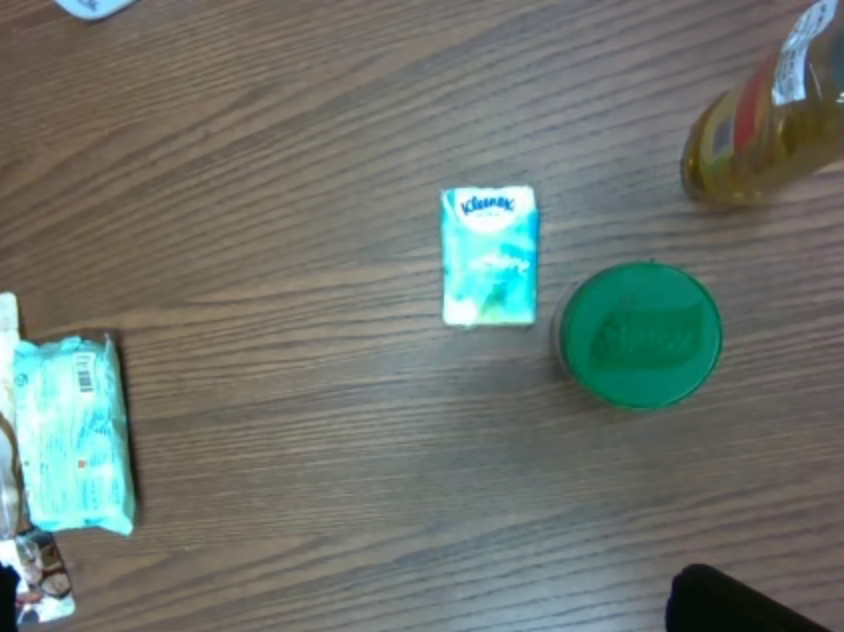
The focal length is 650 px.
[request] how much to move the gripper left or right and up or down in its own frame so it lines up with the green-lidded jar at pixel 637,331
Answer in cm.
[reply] 12.1 right and 3.6 down
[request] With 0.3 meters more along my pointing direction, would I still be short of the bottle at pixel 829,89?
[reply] nope
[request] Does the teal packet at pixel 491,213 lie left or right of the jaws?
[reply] right
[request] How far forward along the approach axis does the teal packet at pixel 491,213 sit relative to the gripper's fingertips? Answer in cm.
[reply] 27.8
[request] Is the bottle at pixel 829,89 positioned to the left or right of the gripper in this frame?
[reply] right
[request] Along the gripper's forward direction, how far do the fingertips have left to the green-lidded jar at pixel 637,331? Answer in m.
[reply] 0.192
